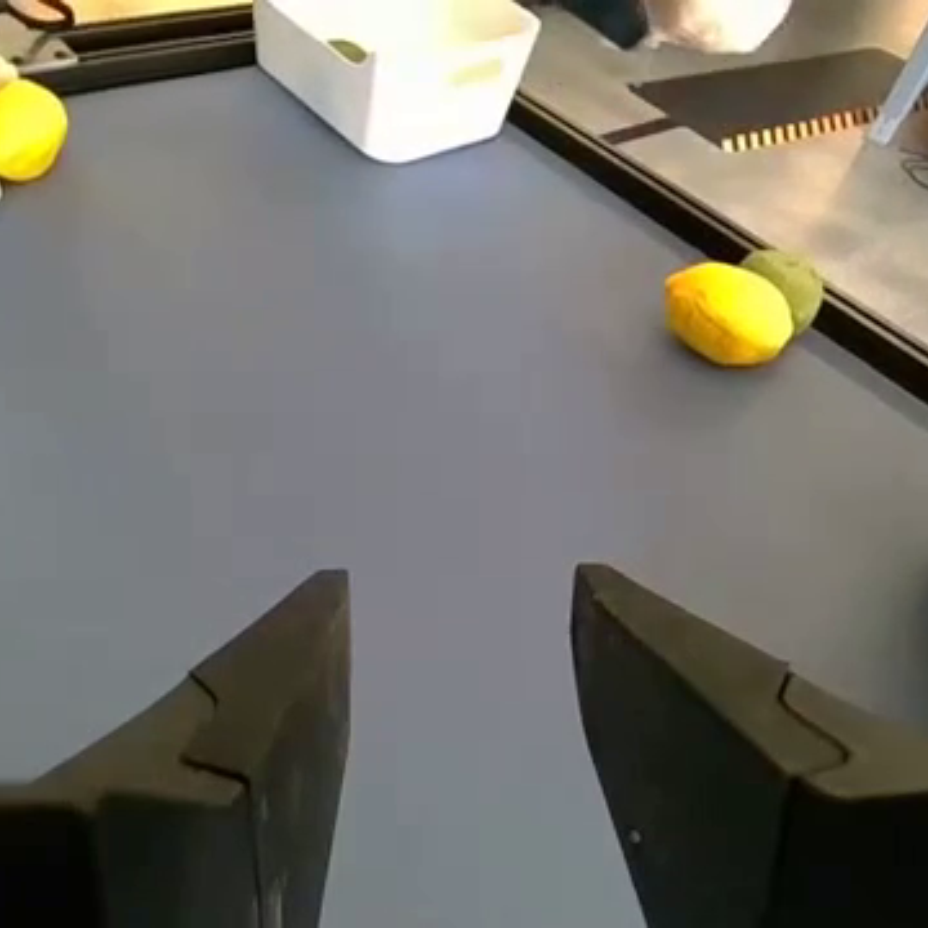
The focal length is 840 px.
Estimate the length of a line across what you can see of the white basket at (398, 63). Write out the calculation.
Real size ≈ 18.0 cm
Opposite edges: (279, 82), (519, 82)
Size in the image = 519 - 279 = 240 px
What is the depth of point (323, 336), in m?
0.457
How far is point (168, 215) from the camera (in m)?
0.518
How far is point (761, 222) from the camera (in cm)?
246.1
